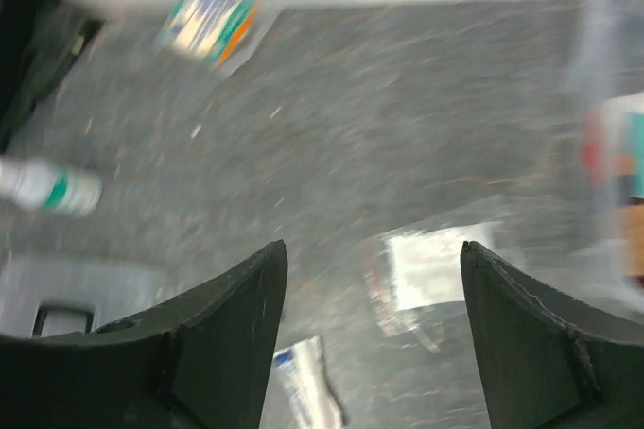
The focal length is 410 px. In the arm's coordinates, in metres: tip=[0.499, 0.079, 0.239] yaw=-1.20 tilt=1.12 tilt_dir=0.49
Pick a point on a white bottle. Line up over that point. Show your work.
White bottle: pixel (43, 185)
Spot straight below the gripper: (436, 274)
Offset right in the image ~ -0.388 m
Offset up in the image ~ 0.090 m
Image right, in the arm's axes = (cos(yaw), sin(yaw)) = (cos(-1.20), sin(-1.20)) = (0.362, -0.932)
Image up, in the arm's axes = (-sin(yaw), cos(yaw)) = (0.932, 0.362)
Move = offset right * image right + offset up * image up = -0.388 * (0.362, -0.932) + 0.090 * (0.932, 0.362) = (-0.057, 0.394) m
New position = tip + move = (0.499, 0.079) + (-0.057, 0.394) = (0.442, 0.473) m
Distance to move = sqrt((-0.057)**2 + 0.394**2) = 0.398 m
Lined up already (within 0.02 m)? 0.398 >= 0.02, so no
